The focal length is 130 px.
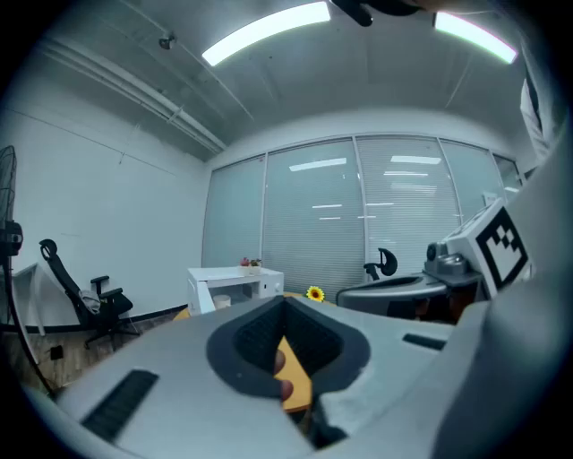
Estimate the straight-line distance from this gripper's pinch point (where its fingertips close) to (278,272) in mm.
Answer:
664

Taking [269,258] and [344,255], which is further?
[269,258]

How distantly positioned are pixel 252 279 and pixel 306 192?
1.103 m

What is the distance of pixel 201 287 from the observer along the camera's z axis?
421 mm

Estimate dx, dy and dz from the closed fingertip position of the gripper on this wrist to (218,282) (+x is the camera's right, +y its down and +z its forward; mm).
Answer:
(-293, 168, 393)

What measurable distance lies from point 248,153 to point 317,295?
6.674 ft

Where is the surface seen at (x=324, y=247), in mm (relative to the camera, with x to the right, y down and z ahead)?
(368, 181, 1289)

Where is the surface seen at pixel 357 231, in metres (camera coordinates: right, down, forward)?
(0.670, 0.022, 1.196)

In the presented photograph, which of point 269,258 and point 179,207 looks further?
point 179,207

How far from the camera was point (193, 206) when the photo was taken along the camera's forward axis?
193.3cm

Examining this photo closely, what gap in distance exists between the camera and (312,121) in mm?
1534

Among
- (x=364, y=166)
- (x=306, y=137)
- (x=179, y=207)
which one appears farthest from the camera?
(x=179, y=207)

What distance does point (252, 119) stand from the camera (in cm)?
185.7

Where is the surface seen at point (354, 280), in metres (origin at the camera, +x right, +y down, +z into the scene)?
(0.629, 0.477, 1.148)

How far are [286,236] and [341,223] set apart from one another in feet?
1.896

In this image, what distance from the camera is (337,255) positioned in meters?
1.236

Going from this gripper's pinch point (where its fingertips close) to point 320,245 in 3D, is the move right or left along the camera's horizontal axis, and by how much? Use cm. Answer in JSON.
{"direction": "right", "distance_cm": 32.7}

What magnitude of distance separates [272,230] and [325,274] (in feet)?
2.409

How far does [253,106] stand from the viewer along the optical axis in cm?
183.0

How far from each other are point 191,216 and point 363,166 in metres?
2.454

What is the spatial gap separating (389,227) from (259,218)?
1.388 m

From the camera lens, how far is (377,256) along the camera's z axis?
1.095 m

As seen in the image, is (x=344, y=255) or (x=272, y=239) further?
(x=272, y=239)

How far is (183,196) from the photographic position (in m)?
1.775

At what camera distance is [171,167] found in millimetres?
1585

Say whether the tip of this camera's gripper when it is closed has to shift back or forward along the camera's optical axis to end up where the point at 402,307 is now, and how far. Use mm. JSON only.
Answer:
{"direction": "back", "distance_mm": 30}

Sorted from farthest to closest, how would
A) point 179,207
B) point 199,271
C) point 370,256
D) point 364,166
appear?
point 179,207, point 364,166, point 370,256, point 199,271
